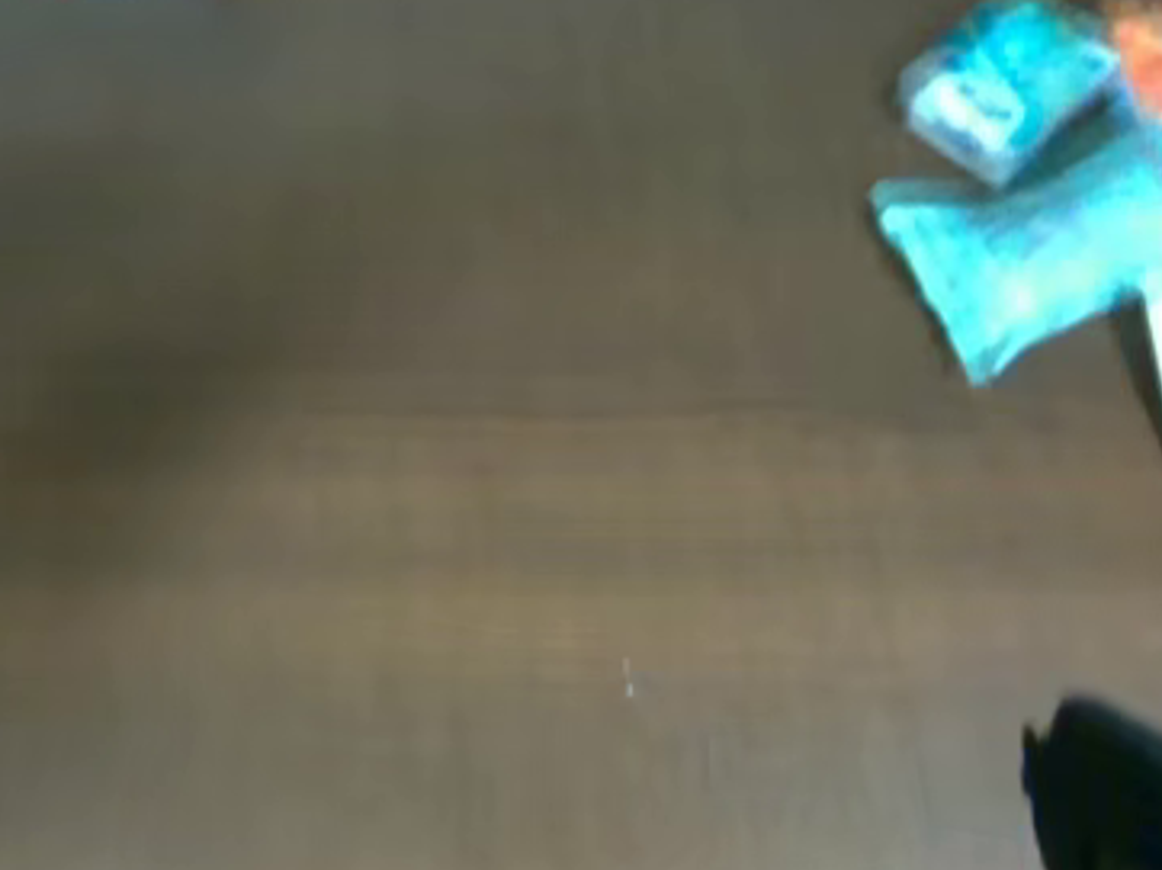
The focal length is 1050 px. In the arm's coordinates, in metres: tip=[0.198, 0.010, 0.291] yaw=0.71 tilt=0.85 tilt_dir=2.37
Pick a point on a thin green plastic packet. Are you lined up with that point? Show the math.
Thin green plastic packet: at (1105, 229)
Where the gripper would land if it went straight down: (584, 815)
Error right in the picture ≈ 0.212 m
Error up in the picture ≈ 0.212 m
Picture right, in the arm's axes = (cos(yaw), sin(yaw)) = (cos(0.71), sin(0.71)) = (0.758, 0.652)
Picture up, in the arm's axes = (-sin(yaw), cos(yaw)) = (-0.652, 0.758)
Move = error right * picture right + error up * picture up = 0.212 * (0.758, 0.652) + 0.212 * (-0.652, 0.758) = (0.022, 0.299) m
Target = tip + move = (0.198, 0.010) + (0.022, 0.299) = (0.220, 0.309) m
Distance to move = sqrt(0.022^2 + 0.299^2) = 0.300 m
Lined up (within 0.02 m)? 0.300 >= 0.02, so no
